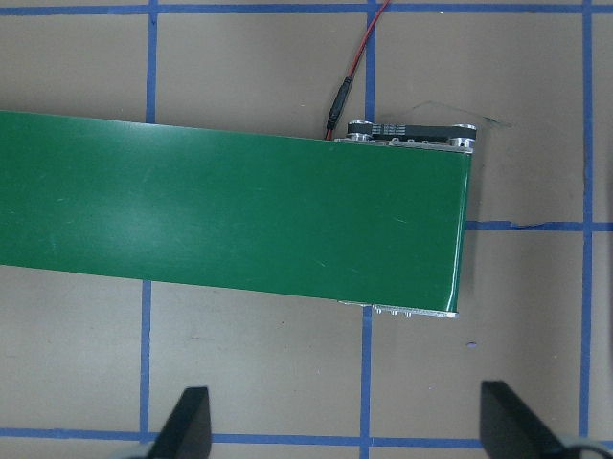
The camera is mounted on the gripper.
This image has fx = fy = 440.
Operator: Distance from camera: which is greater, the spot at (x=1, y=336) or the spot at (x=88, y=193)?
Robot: The spot at (x=1, y=336), it's more distant.
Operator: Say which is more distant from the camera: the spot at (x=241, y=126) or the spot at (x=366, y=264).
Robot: Farther: the spot at (x=241, y=126)
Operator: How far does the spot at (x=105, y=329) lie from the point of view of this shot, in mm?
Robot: Somewhere near 490 millimetres.
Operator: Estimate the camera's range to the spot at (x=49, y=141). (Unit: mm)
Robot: It's 427 millimetres away.
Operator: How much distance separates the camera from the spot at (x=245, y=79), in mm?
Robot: Around 487 millimetres.
